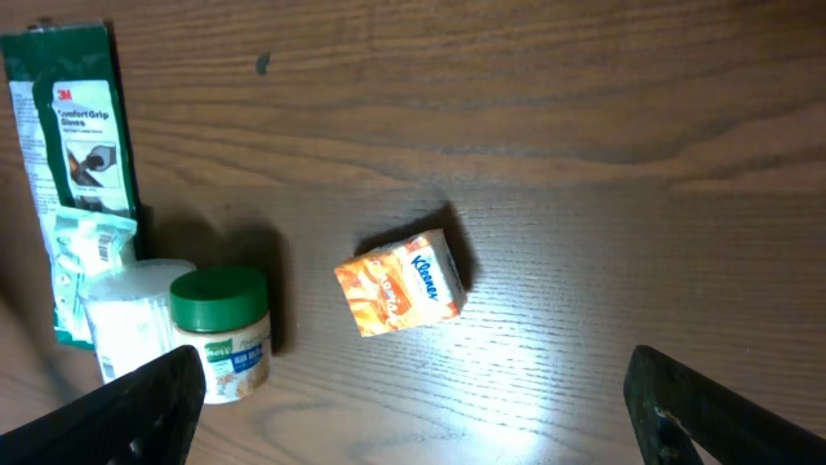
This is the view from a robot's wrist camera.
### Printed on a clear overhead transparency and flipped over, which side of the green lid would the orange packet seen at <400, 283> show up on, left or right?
left

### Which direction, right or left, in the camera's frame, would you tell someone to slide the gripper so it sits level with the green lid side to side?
left

